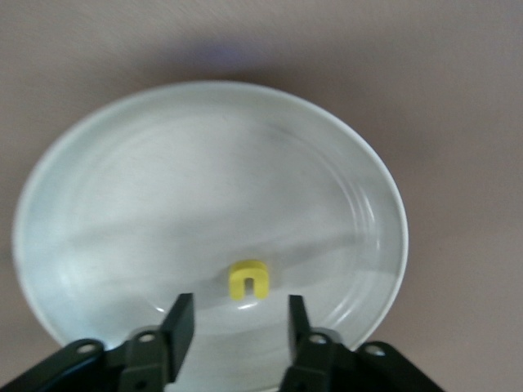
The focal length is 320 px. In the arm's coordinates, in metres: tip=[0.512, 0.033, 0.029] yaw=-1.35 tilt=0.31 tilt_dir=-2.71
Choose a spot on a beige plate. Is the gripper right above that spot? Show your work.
Beige plate: at (99, 163)
Going straight down, the gripper lands at: (241, 282)
Error right in the image ~ -0.065 m
Error up in the image ~ 0.076 m
Image right, in the arm's axes = (cos(yaw), sin(yaw)) = (cos(-1.35), sin(-1.35)) = (0.219, -0.976)
Image up, in the arm's axes = (-sin(yaw), cos(yaw)) = (0.976, 0.219)
Move = error right * image right + error up * image up = -0.065 * (0.219, -0.976) + 0.076 * (0.976, 0.219) = (0.060, 0.080) m
Goal = tip + move = (0.512, 0.033) + (0.060, 0.080) = (0.572, 0.113) m
Length of the move = sqrt(0.060**2 + 0.080**2) = 0.100 m
Lined up (within 0.02 m)? 0.100 >= 0.02, so no
